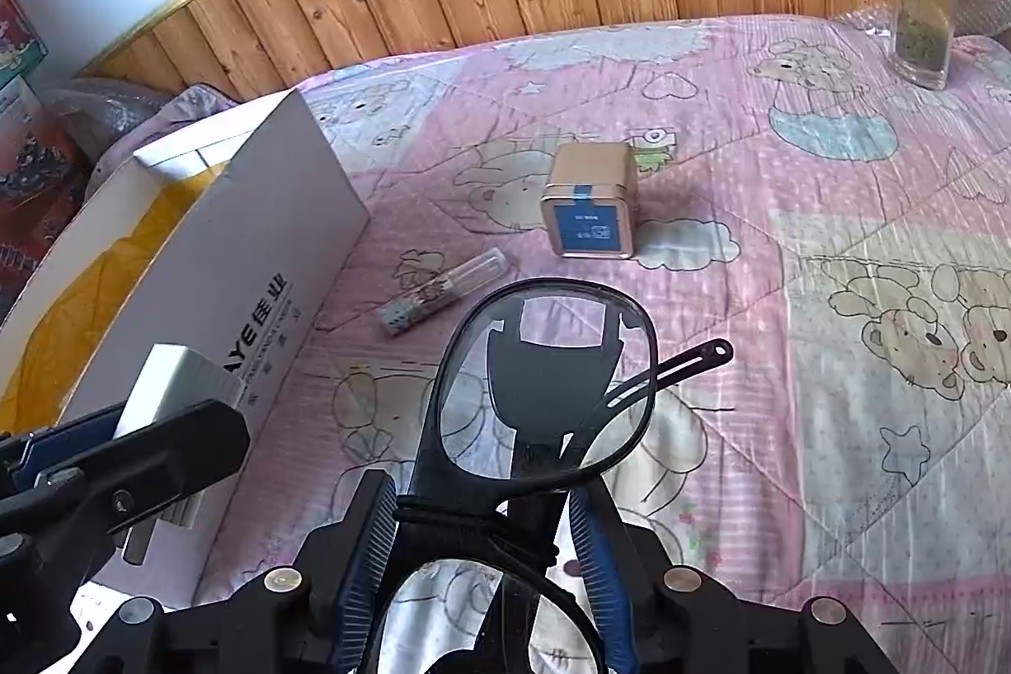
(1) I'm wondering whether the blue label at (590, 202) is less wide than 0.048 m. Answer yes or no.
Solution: yes
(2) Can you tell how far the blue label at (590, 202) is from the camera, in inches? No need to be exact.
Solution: 10 in
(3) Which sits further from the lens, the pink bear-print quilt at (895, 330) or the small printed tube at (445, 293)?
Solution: the small printed tube
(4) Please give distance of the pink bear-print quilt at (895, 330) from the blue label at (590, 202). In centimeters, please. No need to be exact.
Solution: 18 cm
